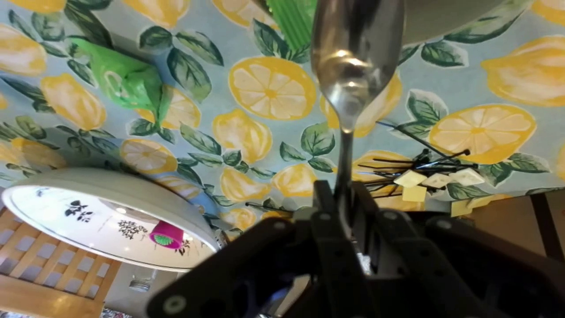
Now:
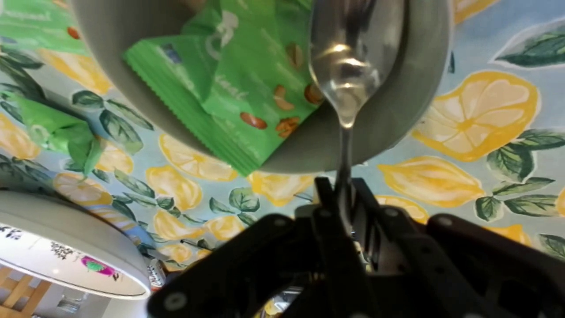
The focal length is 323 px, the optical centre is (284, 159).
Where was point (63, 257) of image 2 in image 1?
[130, 237]
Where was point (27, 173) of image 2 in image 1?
[94, 145]
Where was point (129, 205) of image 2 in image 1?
[194, 167]
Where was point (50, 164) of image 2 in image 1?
[116, 131]
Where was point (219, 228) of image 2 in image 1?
[287, 182]
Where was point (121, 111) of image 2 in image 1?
[190, 47]
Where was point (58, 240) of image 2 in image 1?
[133, 205]
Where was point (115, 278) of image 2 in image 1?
[182, 252]
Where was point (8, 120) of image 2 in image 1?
[75, 82]
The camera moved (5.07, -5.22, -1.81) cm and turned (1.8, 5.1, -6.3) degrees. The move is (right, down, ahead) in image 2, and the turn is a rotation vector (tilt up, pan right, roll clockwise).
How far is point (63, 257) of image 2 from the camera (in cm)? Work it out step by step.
In image 1: (130, 237)
Lens distortion: small
Without the rotation = (130, 237) rotated by (-1.8, -5.1, 6.3) degrees = (83, 232)
Disparity in y = 232 - 257 = -25 px
Pixels from centre = 232 - 159 = 73 px
Depth = (focal length · move down - pixels from centre · move ahead) / disparity = (323 · (-5.22) - 73 · (-1.81)) / (-25) = (-1686.06 - (-132.13)) / (-25) = -1553.93 / (-25) = 62.2 cm
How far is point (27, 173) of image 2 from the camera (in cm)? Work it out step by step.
In image 1: (94, 145)
Lens distortion: small
Without the rotation = (94, 145) rotated by (-1.8, -5.1, 6.3) degrees = (56, 131)
Disparity in y = 131 - 173 = -42 px
Pixels from centre = 131 - 159 = -28 px
Depth = (focal length · move down - pixels from centre · move ahead) / disparity = (323 · (-5.22) - (-28) · (-1.81)) / (-42) = (-1686.06 - 50.68) / (-42) = -1736.74 / (-42) = 41.4 cm
